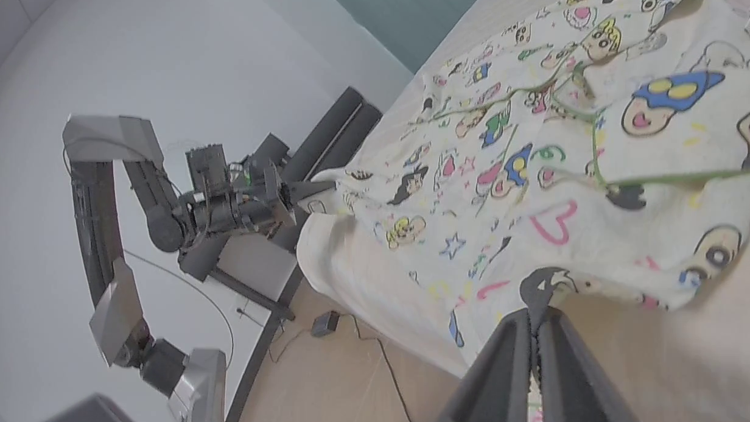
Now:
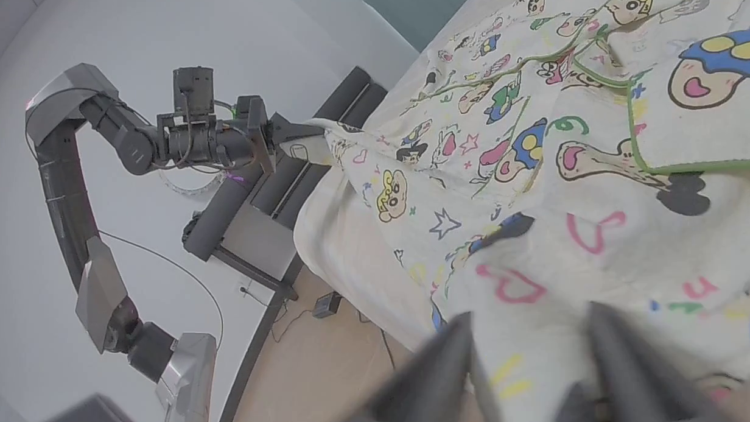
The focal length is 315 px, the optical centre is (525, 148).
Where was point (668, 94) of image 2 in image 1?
[621, 125]
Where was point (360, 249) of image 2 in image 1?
[370, 261]
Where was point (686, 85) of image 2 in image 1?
[634, 118]
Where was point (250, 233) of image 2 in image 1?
[246, 254]
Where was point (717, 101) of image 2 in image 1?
[655, 131]
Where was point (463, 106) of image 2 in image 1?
[460, 131]
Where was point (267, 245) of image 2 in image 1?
[263, 266]
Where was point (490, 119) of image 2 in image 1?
[485, 143]
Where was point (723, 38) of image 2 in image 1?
[665, 80]
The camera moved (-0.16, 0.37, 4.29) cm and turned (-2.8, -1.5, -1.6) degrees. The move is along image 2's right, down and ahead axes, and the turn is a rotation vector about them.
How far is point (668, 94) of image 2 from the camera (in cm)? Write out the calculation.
In image 1: (621, 125)
Lens distortion: too large to triangulate
Estimated depth ~ 12.2 cm
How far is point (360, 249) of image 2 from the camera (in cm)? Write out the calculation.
In image 1: (370, 261)
Lens distortion: too large to triangulate
Estimated depth ~ 29.1 cm
